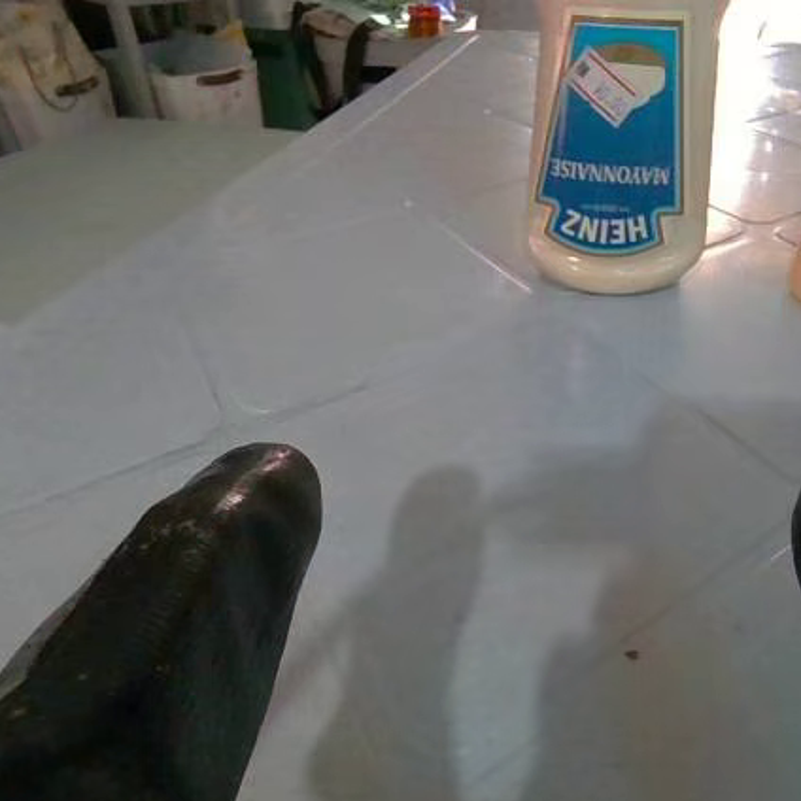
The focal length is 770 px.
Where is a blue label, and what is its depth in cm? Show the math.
Position in the image: (609, 180)
Opposite edges: (549, 133), (681, 138)
Apparent size = √((681 - 549)² + (138 - 133)²) = 132 px
Real size ≈ 4.0 cm
Depth = focal length · real size / apparent size = 770 · 4.0 / 132 = 23.3 cm
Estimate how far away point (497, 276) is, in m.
0.276
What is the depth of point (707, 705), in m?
0.139
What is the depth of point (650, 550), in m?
0.171
